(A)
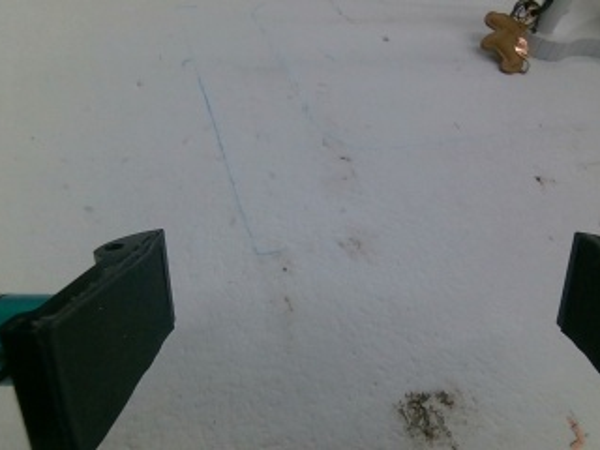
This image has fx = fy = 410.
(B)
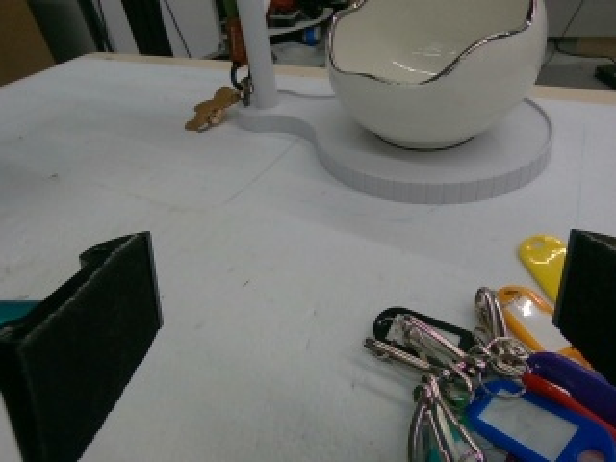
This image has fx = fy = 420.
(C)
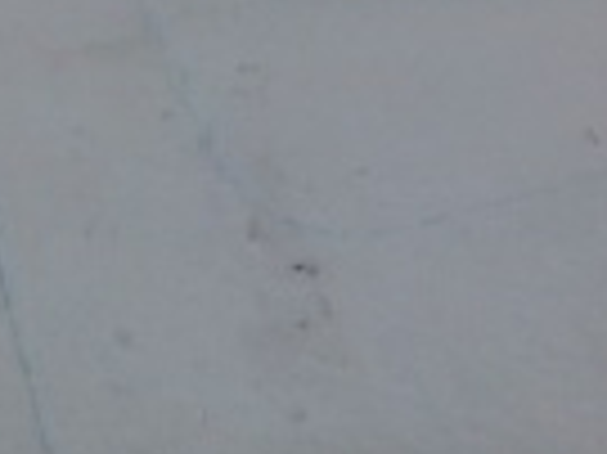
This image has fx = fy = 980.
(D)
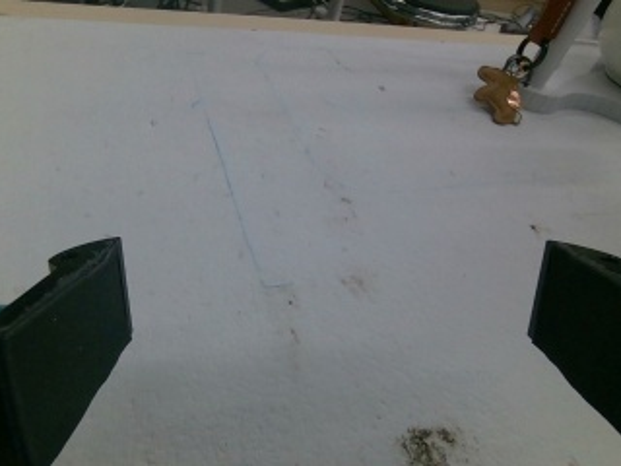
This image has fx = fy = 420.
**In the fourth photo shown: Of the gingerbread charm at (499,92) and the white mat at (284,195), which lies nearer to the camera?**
white mat

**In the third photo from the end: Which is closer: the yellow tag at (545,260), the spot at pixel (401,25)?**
yellow tag at (545,260)

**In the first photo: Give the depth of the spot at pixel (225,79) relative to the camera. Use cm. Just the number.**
24.3

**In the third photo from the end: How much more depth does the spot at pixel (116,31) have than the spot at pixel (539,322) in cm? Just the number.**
171.2

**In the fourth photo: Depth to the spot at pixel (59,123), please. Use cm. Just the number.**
22.4

